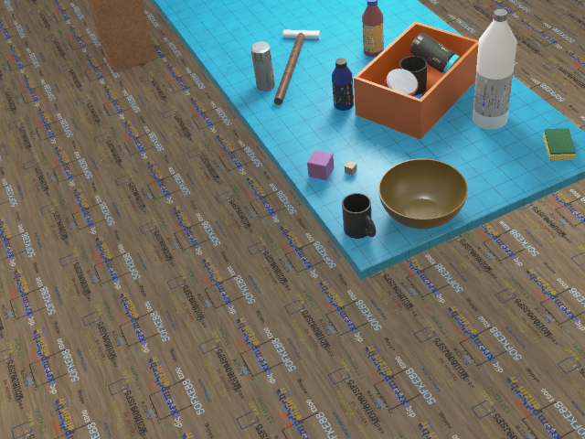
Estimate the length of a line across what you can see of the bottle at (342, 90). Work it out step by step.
True span ≈ 14.5 cm
Opposite edges: (341, 57), (344, 110)
Span in the image = √((344 - 341)² + (110 - 57)²) = 53 px
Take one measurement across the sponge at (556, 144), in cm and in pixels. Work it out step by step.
True span ≈ 6.3 cm
Opposite edges: (546, 145), (573, 143)
Span in the image = √((573 - 546)² + (145 - 143)²) = 27 px
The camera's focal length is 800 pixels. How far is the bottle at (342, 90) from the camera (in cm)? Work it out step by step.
Distance from the camera = focal length × true span / span in the image = 800 × 14.5 / 53 = 218.9 cm
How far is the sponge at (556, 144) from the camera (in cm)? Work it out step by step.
Distance from the camera = focal length × true span / span in the image = 800 × 6.3 / 27 = 186.7 cm
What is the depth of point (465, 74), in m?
2.101
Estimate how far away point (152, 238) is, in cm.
314.5
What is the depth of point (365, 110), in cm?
208.6
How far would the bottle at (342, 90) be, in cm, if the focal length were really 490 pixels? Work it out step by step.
Distance from the camera = focal length × true span / span in the image = 490 × 14.5 / 53 = 134.1 cm
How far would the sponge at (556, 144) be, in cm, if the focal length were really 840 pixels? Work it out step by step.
Distance from the camera = focal length × true span / span in the image = 840 × 6.3 / 27 = 196.0 cm
